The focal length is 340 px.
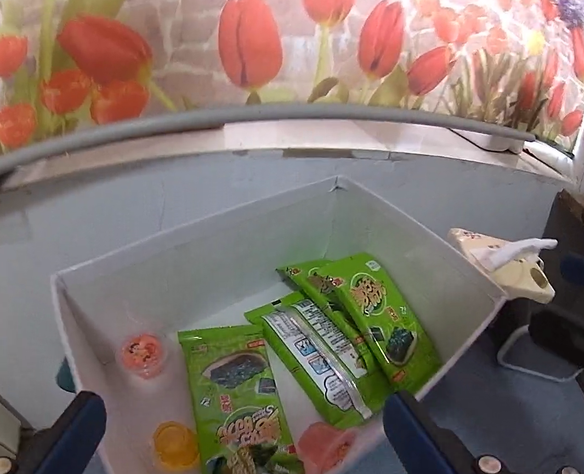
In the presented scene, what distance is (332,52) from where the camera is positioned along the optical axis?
0.310m

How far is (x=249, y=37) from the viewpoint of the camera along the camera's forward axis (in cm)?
27.4

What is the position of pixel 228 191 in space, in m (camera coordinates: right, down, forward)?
(-0.072, -0.054, 0.384)

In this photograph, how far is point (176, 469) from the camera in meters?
0.196

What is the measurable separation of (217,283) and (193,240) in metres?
0.059

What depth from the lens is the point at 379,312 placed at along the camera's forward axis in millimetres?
294

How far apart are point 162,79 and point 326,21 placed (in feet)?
0.548

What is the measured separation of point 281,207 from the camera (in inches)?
12.38

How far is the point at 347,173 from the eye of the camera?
41.2 cm

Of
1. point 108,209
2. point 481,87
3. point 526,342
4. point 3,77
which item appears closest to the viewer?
point 3,77

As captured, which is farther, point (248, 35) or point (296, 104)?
point (296, 104)

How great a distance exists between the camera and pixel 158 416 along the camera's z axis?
0.755ft

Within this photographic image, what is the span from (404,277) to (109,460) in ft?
0.955

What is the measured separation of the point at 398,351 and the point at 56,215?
39.8 cm

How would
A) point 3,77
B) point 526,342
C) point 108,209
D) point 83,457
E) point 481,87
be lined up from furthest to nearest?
point 481,87 > point 108,209 > point 526,342 > point 3,77 > point 83,457

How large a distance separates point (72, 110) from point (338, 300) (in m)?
0.309

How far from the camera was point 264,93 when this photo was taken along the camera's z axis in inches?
12.39

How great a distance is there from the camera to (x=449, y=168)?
17.70 inches

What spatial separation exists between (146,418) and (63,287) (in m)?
0.127

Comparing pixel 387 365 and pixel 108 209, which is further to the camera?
pixel 108 209

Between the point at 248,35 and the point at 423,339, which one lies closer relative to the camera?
the point at 248,35

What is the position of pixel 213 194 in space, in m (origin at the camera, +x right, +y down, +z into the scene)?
(-0.089, -0.051, 0.381)

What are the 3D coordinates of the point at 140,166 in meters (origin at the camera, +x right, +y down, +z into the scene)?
(-0.161, -0.082, 0.336)
